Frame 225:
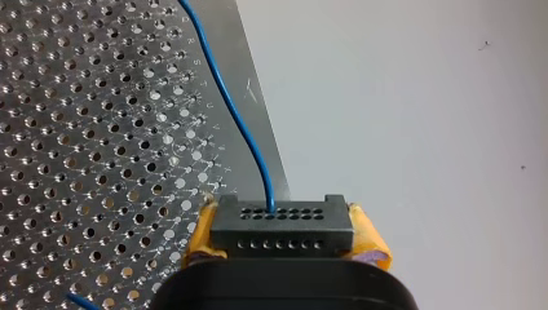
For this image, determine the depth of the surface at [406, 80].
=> 401mm
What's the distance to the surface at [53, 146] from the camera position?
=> 318mm
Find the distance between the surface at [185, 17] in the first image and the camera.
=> 349mm
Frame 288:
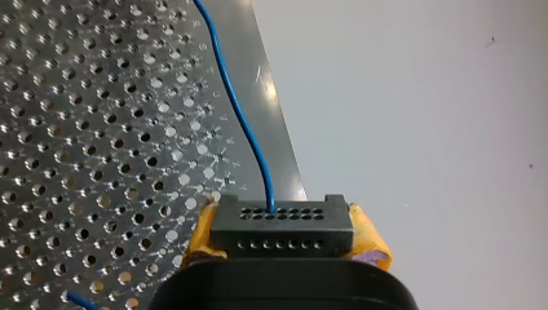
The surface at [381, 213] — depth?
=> 353mm
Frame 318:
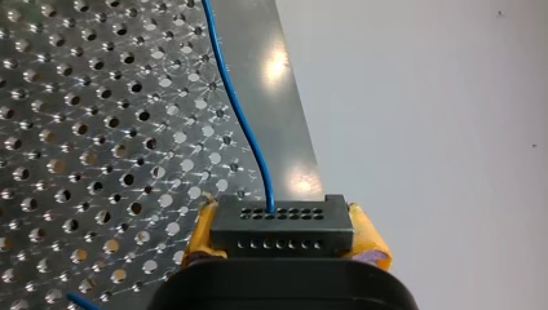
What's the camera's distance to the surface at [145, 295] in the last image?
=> 259mm
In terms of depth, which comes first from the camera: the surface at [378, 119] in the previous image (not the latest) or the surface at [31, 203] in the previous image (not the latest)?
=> The surface at [31, 203] in the previous image (not the latest)
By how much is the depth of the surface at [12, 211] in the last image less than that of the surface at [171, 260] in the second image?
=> 52mm
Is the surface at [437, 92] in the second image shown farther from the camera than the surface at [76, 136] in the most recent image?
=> Yes
